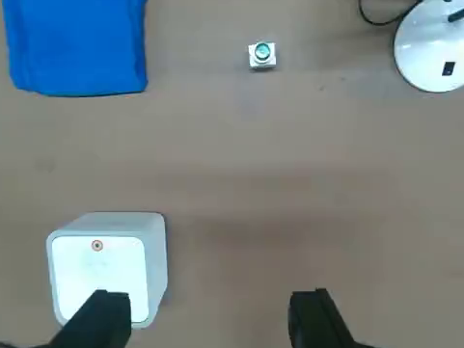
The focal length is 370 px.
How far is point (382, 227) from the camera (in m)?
0.618
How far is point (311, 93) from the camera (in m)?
0.581
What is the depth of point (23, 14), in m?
0.544
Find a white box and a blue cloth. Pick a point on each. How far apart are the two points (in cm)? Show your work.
White box: pixel (112, 252), depth ≈ 51.5 cm
Blue cloth: pixel (73, 21), depth ≈ 54.3 cm
Gap across the image ≈ 33.9 cm
Depth gap = 54.3 - 51.5 = 2.8 cm
Distance = sqrt(gap across the image^2 + depth gap^2) = sqrt(33.9^2 + 2.8^2) = 34.0 cm
